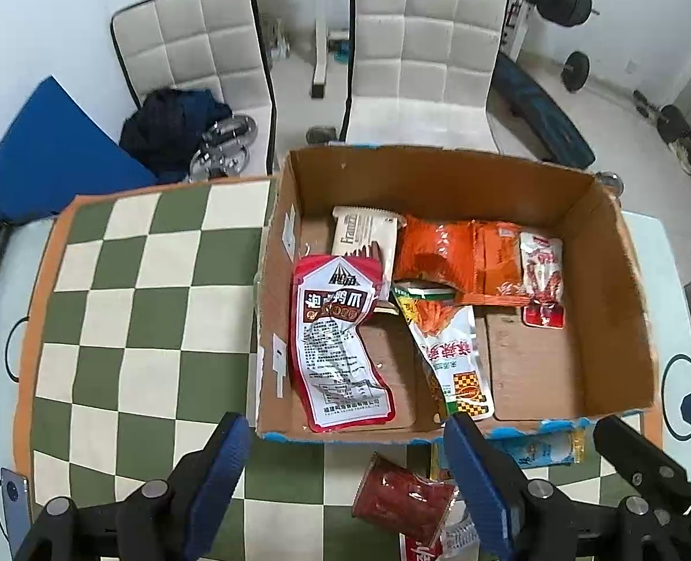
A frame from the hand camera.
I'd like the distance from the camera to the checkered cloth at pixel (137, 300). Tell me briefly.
That's 37.8 cm.
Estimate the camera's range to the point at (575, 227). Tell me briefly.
36.0 cm, roughly.
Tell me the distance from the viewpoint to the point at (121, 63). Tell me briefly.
Depth: 72.4 cm.
